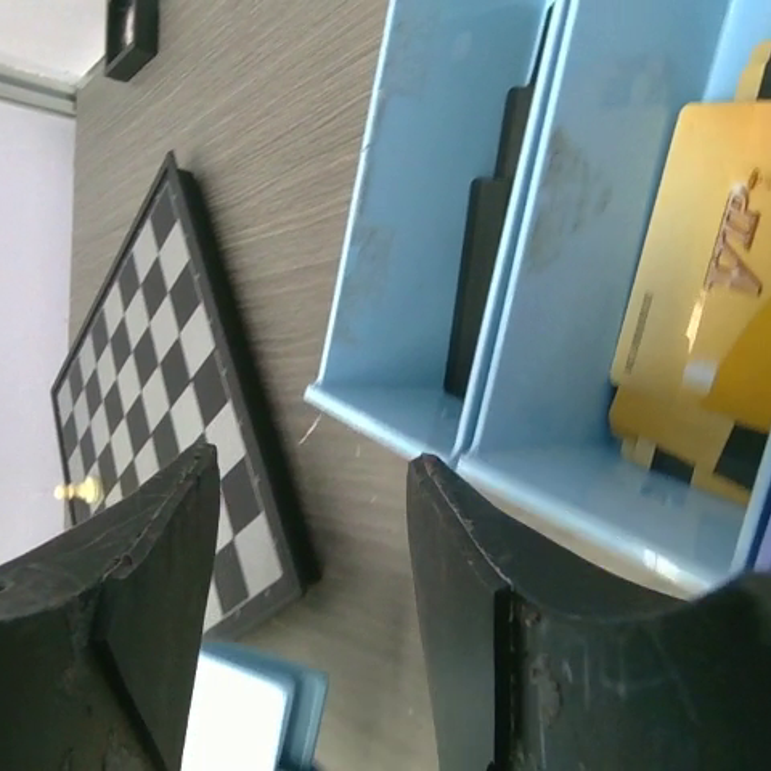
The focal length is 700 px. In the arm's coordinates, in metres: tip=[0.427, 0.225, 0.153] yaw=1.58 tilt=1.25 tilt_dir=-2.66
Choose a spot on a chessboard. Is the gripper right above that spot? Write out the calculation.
Chessboard: at (158, 389)
Going straight down, the gripper lands at: (525, 469)
Offset right in the picture ≈ -0.331 m
Offset up in the picture ≈ 0.057 m
Picture right, in the arm's axes = (cos(yaw), sin(yaw)) = (cos(1.58), sin(1.58)) = (-0.009, 1.000)
Picture up, in the arm's axes = (-sin(yaw), cos(yaw)) = (-1.000, -0.009)
Move = offset right * picture right + offset up * picture up = -0.331 * (-0.009, 1.000) + 0.057 * (-1.000, -0.009) = (-0.054, -0.332) m
New position = tip + move = (0.427, 0.225) + (-0.054, -0.332) = (0.373, -0.107) m
Length of the move = sqrt((-0.054)^2 + (-0.332)^2) = 0.336 m
Lined up (within 0.02 m)? 0.336 >= 0.02, so no
